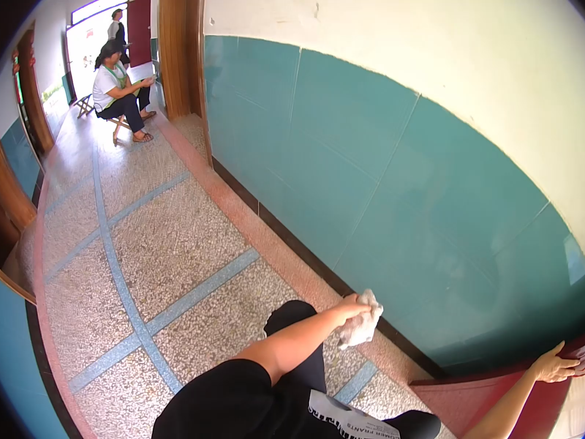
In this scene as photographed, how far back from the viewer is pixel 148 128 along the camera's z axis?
170.7 centimetres

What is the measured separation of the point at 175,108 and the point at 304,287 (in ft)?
6.173

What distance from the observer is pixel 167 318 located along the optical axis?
825mm

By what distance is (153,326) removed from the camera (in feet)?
2.596

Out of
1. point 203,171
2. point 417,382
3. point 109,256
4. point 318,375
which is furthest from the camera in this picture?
point 203,171

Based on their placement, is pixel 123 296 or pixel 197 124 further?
pixel 197 124

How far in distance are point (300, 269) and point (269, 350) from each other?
0.707 metres

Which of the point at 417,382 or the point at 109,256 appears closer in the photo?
the point at 417,382

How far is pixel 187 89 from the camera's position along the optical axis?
1646 mm

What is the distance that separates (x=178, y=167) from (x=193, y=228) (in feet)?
1.837

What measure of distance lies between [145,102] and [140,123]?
1.786ft

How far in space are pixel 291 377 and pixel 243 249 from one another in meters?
0.770

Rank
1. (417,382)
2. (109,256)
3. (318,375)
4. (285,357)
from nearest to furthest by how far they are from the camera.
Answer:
(285,357)
(318,375)
(417,382)
(109,256)

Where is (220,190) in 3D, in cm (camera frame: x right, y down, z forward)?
(-43.2, -17.1, 128.6)

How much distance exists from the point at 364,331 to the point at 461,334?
614 millimetres

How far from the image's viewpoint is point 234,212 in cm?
120.0

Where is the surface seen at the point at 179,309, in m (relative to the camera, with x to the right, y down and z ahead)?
(-0.513, 0.396, 0.859)

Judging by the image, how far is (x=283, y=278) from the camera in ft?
3.293

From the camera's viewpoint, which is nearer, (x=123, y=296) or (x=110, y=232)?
(x=123, y=296)

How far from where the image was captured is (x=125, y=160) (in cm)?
143.5

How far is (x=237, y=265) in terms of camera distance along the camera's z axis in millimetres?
1026

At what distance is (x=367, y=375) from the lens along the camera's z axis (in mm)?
734

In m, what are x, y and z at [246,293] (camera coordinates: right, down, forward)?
(-0.208, 0.326, 0.947)
